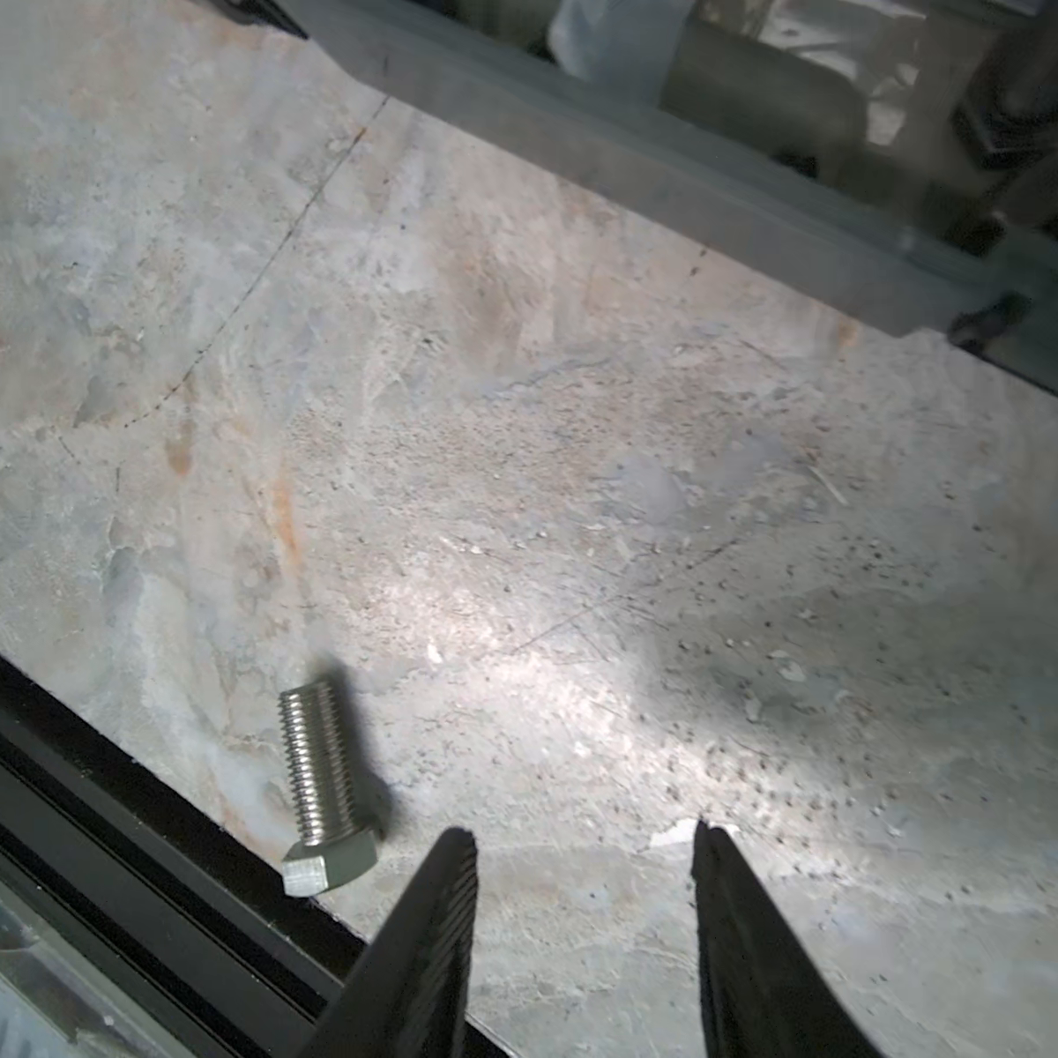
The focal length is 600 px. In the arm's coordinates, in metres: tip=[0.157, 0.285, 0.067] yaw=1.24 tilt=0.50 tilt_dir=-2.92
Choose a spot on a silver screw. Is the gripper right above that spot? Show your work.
Silver screw: at (335, 853)
Going straight down, the gripper lands at: (637, 718)
Error right in the picture ≈ -0.077 m
Error up in the picture ≈ -0.035 m
Picture right, in the arm's axes = (cos(yaw), sin(yaw)) = (cos(1.24), sin(1.24)) = (0.325, 0.946)
Picture up, in the arm's axes = (-sin(yaw), cos(yaw)) = (-0.946, 0.325)
Move = error right * picture right + error up * picture up = -0.077 * (0.325, 0.946) + (-0.035) * (-0.946, 0.325) = (0.008, -0.084) m
Target = tip + move = (0.157, 0.285) + (0.008, -0.084) = (0.165, 0.201) m
Distance to move = sqrt(0.008^2 + (-0.084)^2) = 0.084 m
Lined up (within 0.02 m)? 0.084 >= 0.02, so no
